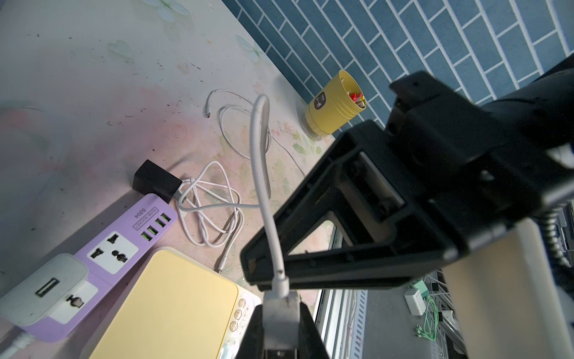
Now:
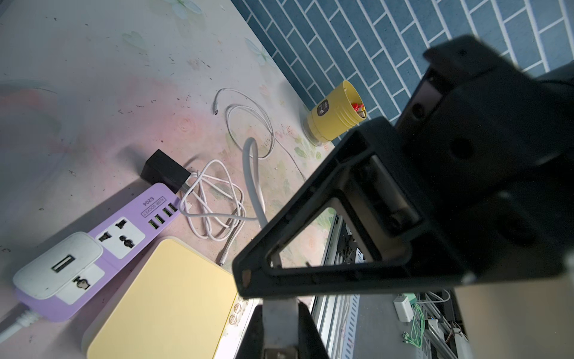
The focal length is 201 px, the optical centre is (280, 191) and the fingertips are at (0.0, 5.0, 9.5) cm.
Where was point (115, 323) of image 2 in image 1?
[111, 338]
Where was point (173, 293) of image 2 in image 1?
[169, 304]
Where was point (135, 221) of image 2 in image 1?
[128, 235]
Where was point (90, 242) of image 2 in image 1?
[74, 263]
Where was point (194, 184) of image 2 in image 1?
[187, 191]
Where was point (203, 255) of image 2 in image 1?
[200, 263]
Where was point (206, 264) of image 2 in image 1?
[203, 273]
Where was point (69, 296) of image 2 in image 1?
[62, 315]
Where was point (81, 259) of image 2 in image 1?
[66, 281]
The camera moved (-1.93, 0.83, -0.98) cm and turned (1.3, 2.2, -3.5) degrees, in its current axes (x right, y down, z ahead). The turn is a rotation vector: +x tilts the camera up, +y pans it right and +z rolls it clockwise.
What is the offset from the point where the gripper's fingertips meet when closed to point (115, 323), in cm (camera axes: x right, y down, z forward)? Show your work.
Same point in image 1: (111, 338)
Lens distortion: small
Corrected for the turn = (111, 338) rotated by (-1.3, -2.2, 3.5) degrees = (85, 339)
Disparity in x = 85 − 115 = -30 px
Pixels from centre = 85 − 280 = -195 px
Depth = (focal length × move right − pixels from centre × move ahead) ÷ disparity = (201 × (-1.93) − (-195) × (-0.98)) ÷ (-30) = (-387.93 − 191.1) ÷ (-30) = -579.03 ÷ (-30) = 19.3 cm
Right of the camera ≈ -15.9 cm
Down from the camera ≈ 11.8 cm
Offset = (right, down, depth) − fingertips = (-15.9, 11.8, 19.3) − (0.0, 5.0, 9.5) = (-15.9, 6.8, 9.8) cm
Between the fingers? no
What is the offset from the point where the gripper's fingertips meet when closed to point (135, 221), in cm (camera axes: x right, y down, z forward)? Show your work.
Same point in image 1: (128, 235)
Lens distortion: small
Corrected for the turn = (128, 235) rotated by (-1.3, -2.2, 3.5) degrees = (112, 231)
Disparity in x = 112 − 135 = -23 px
Pixels from centre = 112 − 280 = -168 px
Depth = (focal length × move right − pixels from centre × move ahead) ÷ disparity = (201 × (-1.93) − (-168) × (-0.98)) ÷ (-23) = (-387.93 − 164.64) ÷ (-23) = -552.57 ÷ (-23) = 24.0 cm
Right of the camera ≈ -17.3 cm
Down from the camera ≈ 3.3 cm
Offset = (right, down, depth) − fingertips = (-17.3, 3.3, 24.0) − (0.0, 5.0, 9.5) = (-17.3, -1.7, 14.5) cm
Between the fingers? no
